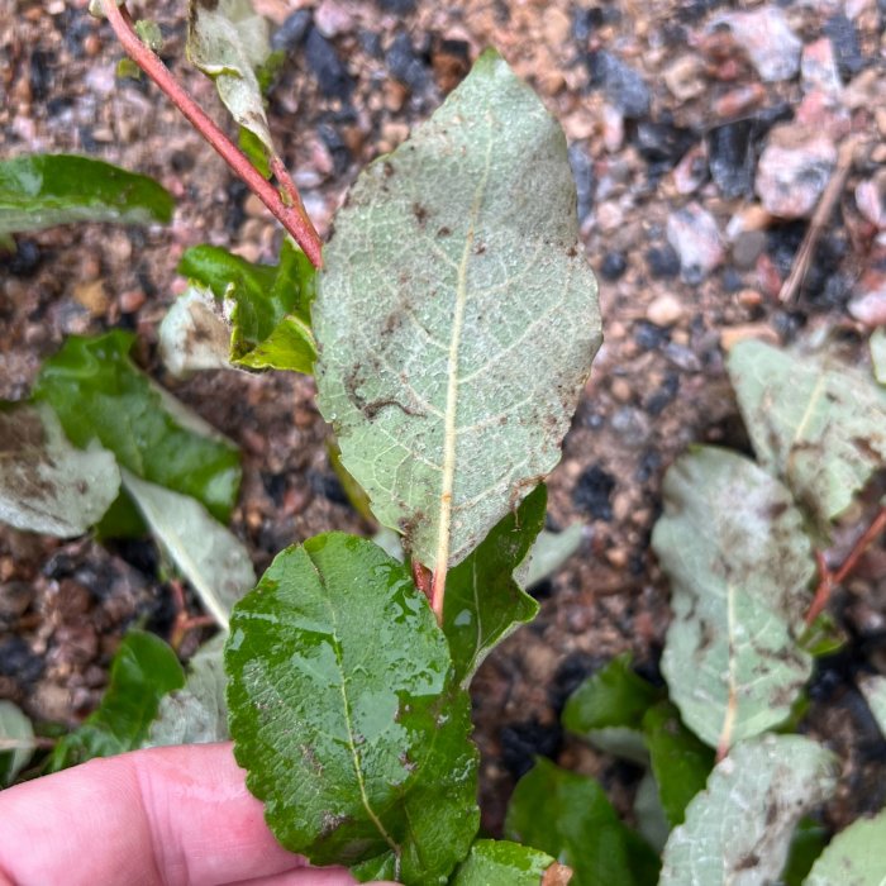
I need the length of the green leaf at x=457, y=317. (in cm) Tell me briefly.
The length of the green leaf at x=457, y=317 is about 6.9 cm.
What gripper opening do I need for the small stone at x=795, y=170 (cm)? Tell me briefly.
A gripper closing on the small stone at x=795, y=170 needs an opening of about 1.2 cm.
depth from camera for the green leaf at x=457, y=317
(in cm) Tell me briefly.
The z-distance from the camera to the green leaf at x=457, y=317 is 20.4 cm.
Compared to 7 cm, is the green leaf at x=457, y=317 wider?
no
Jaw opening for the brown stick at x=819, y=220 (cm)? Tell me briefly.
For the brown stick at x=819, y=220, the width is 0.3 cm.
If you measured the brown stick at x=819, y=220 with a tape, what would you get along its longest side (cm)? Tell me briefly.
The longest measurement of the brown stick at x=819, y=220 is around 3.1 cm.
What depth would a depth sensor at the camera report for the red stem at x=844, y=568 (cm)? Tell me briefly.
The distance between the lens and the red stem at x=844, y=568 is 25.6 cm.
